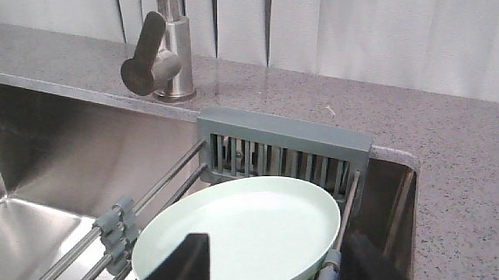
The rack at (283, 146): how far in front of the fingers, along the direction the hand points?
approximately 13.0 in
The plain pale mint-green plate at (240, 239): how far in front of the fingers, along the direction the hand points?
approximately 9.5 in
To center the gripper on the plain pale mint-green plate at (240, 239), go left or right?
left
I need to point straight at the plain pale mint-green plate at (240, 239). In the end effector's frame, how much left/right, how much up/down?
1.2 in to the left / 5.7 in down
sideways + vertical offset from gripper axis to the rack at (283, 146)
0.5 in to the right / 3.5 in down
